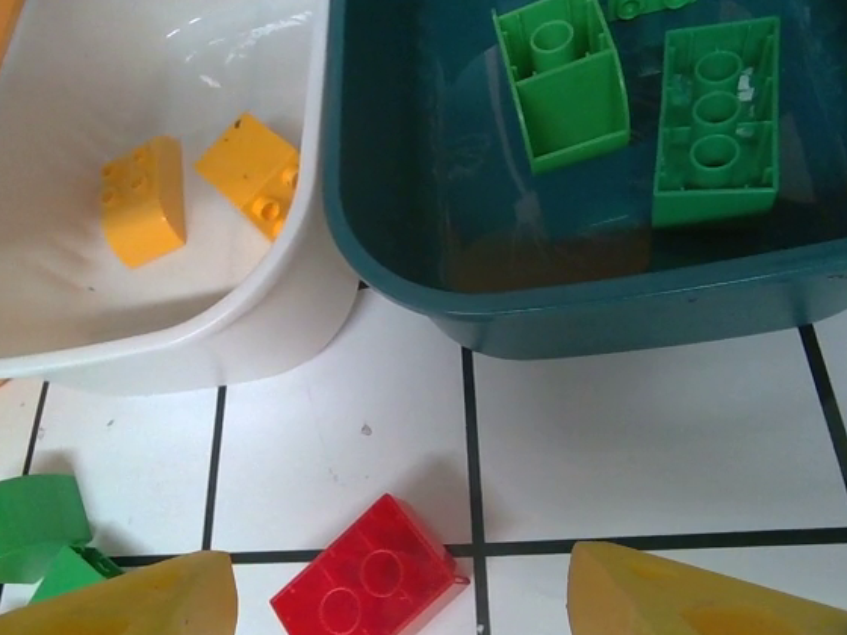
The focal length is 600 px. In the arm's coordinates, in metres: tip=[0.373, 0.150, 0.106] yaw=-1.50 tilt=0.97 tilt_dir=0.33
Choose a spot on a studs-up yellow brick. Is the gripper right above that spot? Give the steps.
Studs-up yellow brick: at (250, 165)
Where the gripper would land: (512, 611)
Offset right in the picture ~ -0.075 m
Offset up in the picture ~ 0.159 m
Picture right, in the arm's axes = (cos(yaw), sin(yaw)) = (cos(-1.50), sin(-1.50)) = (0.071, -0.997)
Picture up, in the arm's axes = (-sin(yaw), cos(yaw)) = (0.997, 0.071)
Move = offset right * picture right + offset up * picture up = -0.075 * (0.071, -0.997) + 0.159 * (0.997, 0.071) = (0.153, 0.086) m
Target = tip + move = (0.373, 0.150) + (0.153, 0.086) = (0.526, 0.236) m
Length of the move = sqrt(0.153**2 + 0.086**2) = 0.176 m
Lined up (within 0.02 m)? 0.176 >= 0.02, so no
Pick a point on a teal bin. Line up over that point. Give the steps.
Teal bin: at (531, 266)
Where the gripper would land: (512, 611)
Offset right in the picture ~ 0.020 m
Offset up in the picture ~ 0.109 m
Picture right, in the arm's axes = (cos(yaw), sin(yaw)) = (cos(-1.50), sin(-1.50)) = (0.071, -0.997)
Picture up, in the arm's axes = (-sin(yaw), cos(yaw)) = (0.997, 0.071)
Move = offset right * picture right + offset up * picture up = 0.020 * (0.071, -0.997) + 0.109 * (0.997, 0.071) = (0.110, -0.012) m
Target = tip + move = (0.373, 0.150) + (0.110, -0.012) = (0.483, 0.138) m
Length of the move = sqrt(0.110**2 + (-0.012)**2) = 0.111 m
Lined up to begin with (within 0.02 m)? 0.111 >= 0.02, so no
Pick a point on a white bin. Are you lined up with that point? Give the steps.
White bin: at (111, 70)
Where the gripper would land: (512, 611)
Offset right in the picture ~ -0.175 m
Offset up in the picture ~ 0.268 m
Picture right, in the arm's axes = (cos(yaw), sin(yaw)) = (cos(-1.50), sin(-1.50)) = (0.071, -0.997)
Picture up, in the arm's axes = (-sin(yaw), cos(yaw)) = (0.997, 0.071)
Move = offset right * picture right + offset up * picture up = -0.175 * (0.071, -0.997) + 0.268 * (0.997, 0.071) = (0.255, 0.194) m
Target = tip + move = (0.373, 0.150) + (0.255, 0.194) = (0.628, 0.344) m
Length of the move = sqrt(0.255**2 + 0.194**2) = 0.320 m
Lined up (within 0.02 m)? 0.320 >= 0.02, so no
